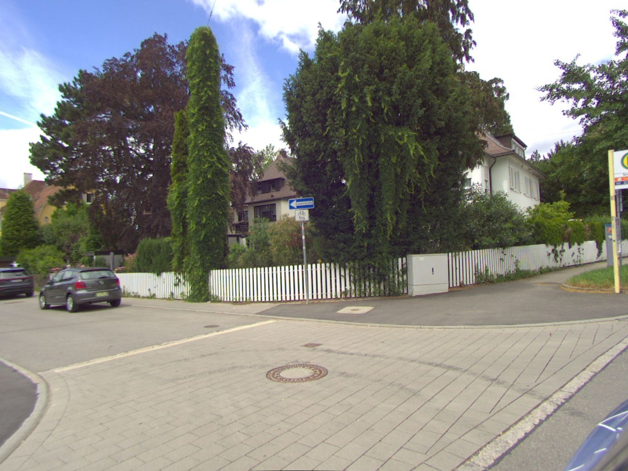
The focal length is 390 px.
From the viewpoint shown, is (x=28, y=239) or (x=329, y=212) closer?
(x=329, y=212)

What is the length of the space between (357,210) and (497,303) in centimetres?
392

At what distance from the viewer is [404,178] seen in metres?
10.4

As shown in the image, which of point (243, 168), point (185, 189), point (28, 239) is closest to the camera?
point (185, 189)

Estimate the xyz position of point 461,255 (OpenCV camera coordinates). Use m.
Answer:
(4.50, 0.58, 12.09)

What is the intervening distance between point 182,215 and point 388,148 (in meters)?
7.73

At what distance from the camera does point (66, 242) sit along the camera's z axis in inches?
1623

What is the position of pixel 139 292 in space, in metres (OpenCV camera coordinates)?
(-7.43, 2.32, 16.31)

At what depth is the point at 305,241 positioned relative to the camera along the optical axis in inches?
687

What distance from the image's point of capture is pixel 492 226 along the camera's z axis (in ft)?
43.6

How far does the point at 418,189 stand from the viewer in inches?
447

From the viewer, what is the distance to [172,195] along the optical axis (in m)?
13.9

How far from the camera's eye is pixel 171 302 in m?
13.7

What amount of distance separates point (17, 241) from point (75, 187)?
16.2 m

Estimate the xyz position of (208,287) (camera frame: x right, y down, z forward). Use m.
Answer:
(-3.63, 1.71, 13.29)

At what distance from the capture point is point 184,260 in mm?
13835

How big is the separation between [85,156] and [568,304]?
2972cm

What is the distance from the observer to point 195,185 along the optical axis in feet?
42.3

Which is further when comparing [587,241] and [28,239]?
[28,239]

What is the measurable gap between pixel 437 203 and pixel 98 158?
80.6ft

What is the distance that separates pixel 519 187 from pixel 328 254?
22217mm

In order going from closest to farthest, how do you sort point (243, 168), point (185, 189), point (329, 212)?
point (329, 212)
point (185, 189)
point (243, 168)

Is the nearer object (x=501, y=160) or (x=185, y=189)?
(x=185, y=189)
